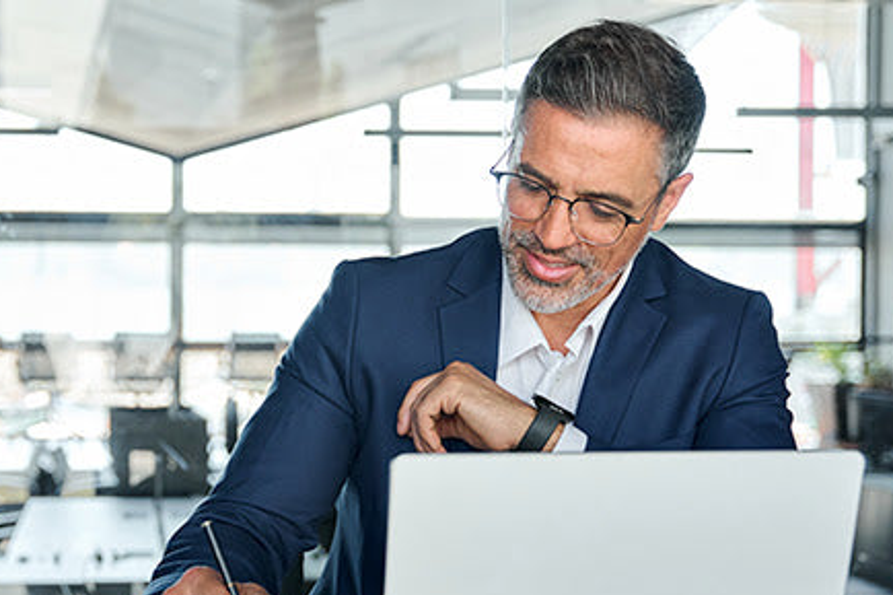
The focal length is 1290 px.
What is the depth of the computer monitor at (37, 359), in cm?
434.0
